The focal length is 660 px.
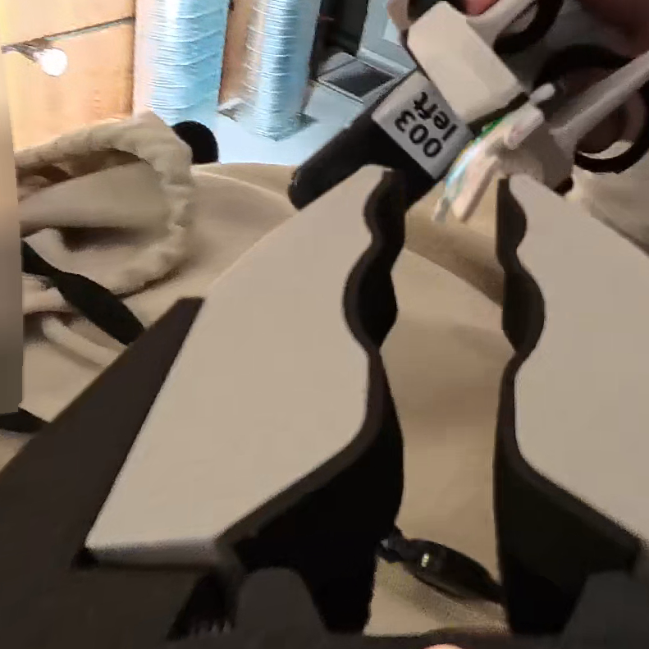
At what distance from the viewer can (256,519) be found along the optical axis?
0.230 feet

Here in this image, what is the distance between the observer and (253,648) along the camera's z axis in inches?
2.25

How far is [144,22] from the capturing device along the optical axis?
3.210 meters

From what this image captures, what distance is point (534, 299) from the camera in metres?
0.090

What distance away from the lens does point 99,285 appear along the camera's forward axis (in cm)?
34.1
